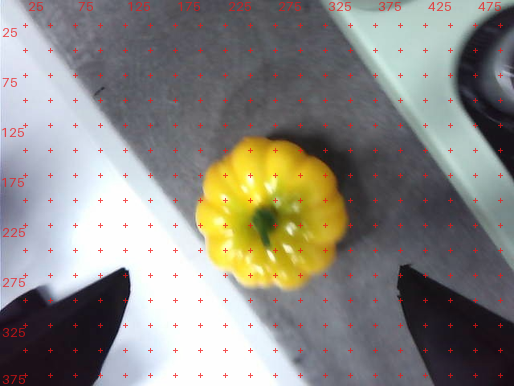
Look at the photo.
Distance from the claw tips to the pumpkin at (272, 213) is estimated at 5.8 cm.
